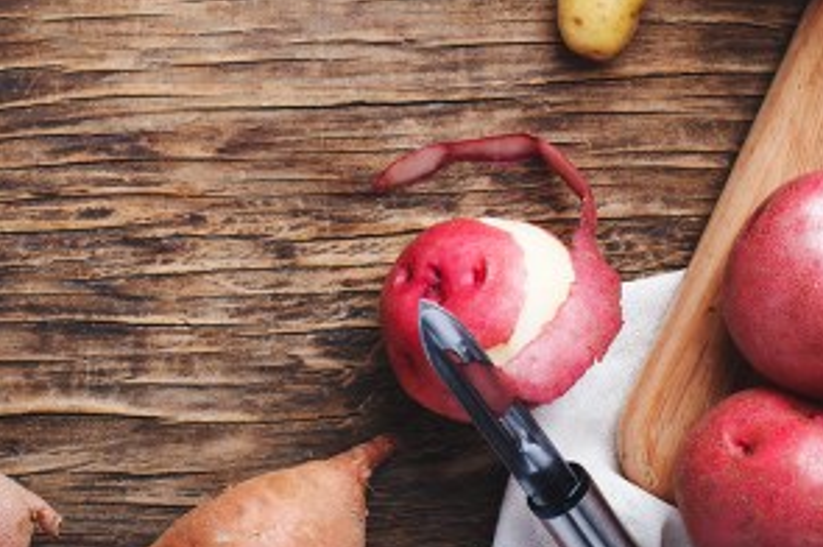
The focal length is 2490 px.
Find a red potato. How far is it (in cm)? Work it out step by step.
Pixel: (500, 283)
Opposite edges: (431, 146), (556, 397)
Apparent span = sqrt((556 - 431)^2 + (397 - 146)^2) = 280 px
Real span ≈ 9.5 cm
Depth = focal length * real span / apparent span = 2490 * 9.5 / 280 = 84.5 cm
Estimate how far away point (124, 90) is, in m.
0.876
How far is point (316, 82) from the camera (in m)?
0.881
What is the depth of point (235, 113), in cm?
87.9
